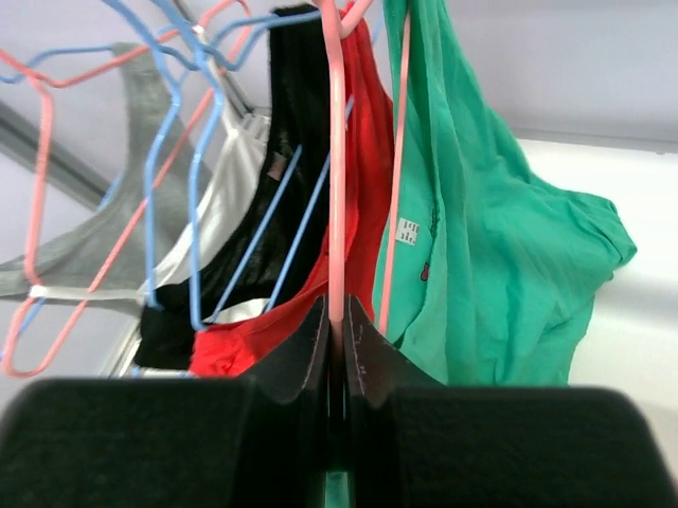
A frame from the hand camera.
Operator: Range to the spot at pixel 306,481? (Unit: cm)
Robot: around 6.4 cm
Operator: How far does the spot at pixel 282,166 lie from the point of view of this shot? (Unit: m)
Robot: around 0.343 m
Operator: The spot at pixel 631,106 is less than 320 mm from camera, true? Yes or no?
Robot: no
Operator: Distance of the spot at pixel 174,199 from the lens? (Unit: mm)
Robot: around 474 mm
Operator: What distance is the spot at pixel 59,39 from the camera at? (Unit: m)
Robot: around 0.535 m
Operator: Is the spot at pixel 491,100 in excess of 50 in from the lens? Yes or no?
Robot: no
